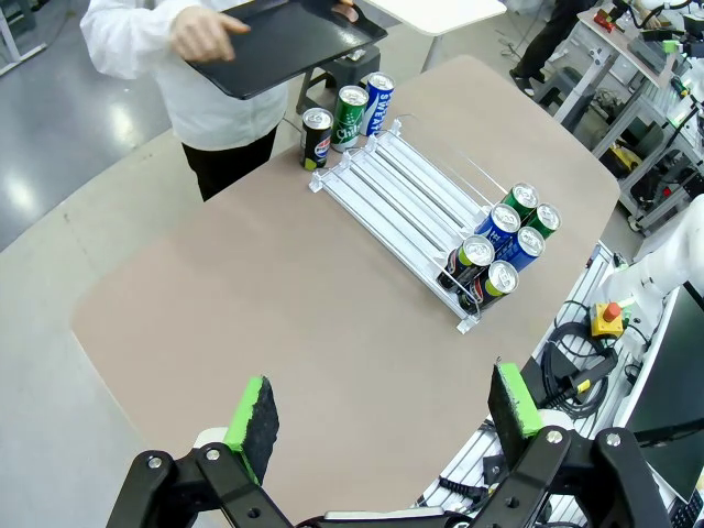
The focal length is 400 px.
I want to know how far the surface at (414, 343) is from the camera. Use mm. 638
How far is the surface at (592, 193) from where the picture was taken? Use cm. 87.3
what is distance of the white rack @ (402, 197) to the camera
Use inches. 29.0
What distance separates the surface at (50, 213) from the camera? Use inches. 58.9
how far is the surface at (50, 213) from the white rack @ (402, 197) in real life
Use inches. 69.4
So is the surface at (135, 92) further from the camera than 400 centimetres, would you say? No
